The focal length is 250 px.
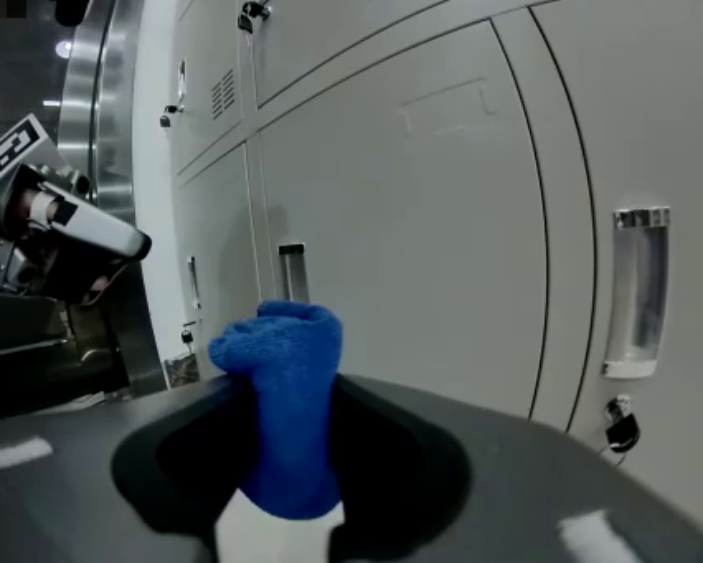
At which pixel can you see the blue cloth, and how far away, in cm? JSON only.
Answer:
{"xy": [287, 398], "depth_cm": 8.9}

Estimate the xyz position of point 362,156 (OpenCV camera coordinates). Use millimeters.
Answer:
(12, -104, 197)

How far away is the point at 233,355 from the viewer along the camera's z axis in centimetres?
8.2

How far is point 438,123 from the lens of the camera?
0.160 meters

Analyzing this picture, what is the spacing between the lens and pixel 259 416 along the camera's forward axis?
3.48 inches

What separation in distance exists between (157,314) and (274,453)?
498mm

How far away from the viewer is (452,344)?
7.42 inches

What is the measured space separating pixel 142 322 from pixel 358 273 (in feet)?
1.518

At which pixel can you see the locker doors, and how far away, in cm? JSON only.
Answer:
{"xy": [419, 200], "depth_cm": 18.1}

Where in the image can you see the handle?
(637, 291)

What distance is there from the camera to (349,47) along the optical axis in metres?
0.175

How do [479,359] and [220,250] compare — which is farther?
[220,250]

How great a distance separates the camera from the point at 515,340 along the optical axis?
164mm

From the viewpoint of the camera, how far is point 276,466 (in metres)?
0.089

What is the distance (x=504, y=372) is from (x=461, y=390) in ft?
0.118

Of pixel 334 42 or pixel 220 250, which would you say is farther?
pixel 220 250

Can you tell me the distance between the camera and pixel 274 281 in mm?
286

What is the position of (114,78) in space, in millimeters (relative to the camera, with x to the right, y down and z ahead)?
(-474, -431, 269)

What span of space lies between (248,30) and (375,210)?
0.274 meters

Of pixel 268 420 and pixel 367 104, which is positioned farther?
pixel 367 104
